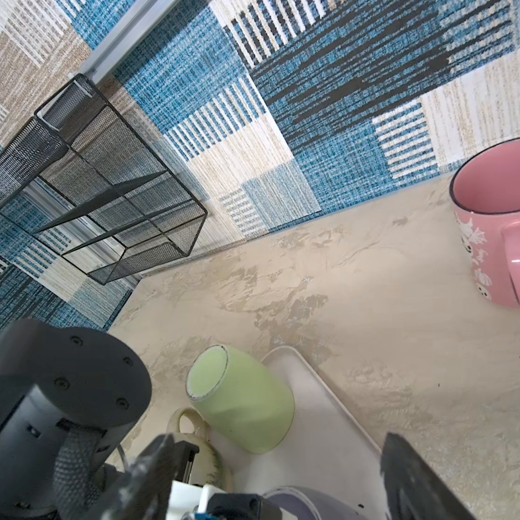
The approach depth from the fingertips to the tray near (320, 415) is about 173 mm.
Horizontally, the tray near (320, 415) is offset from the gripper to the right.
